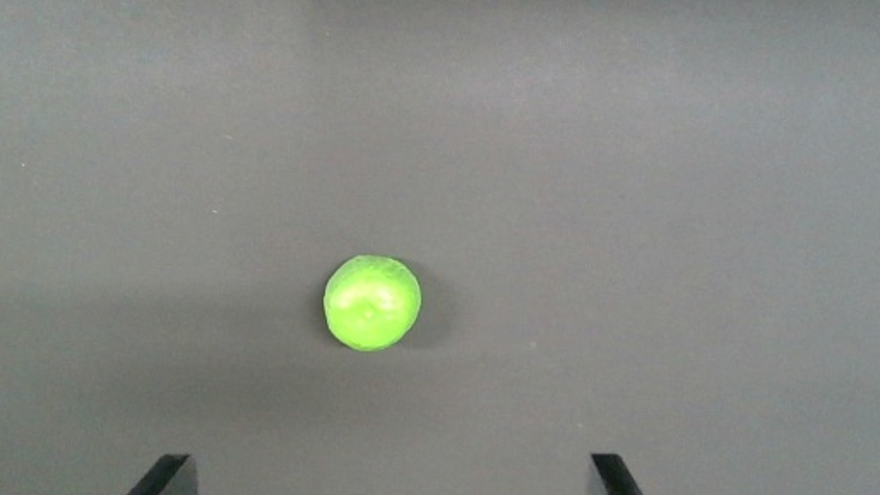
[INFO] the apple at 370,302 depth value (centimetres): 49
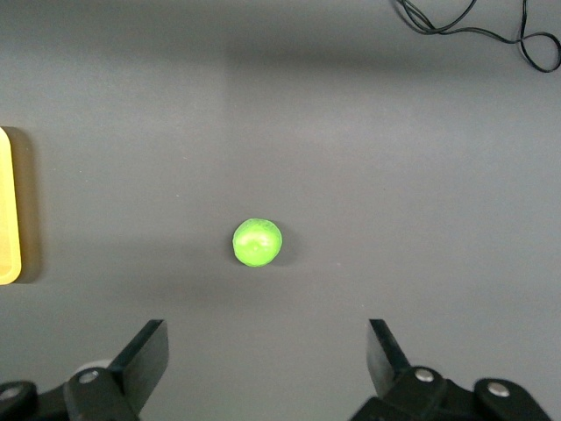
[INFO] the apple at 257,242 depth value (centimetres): 49
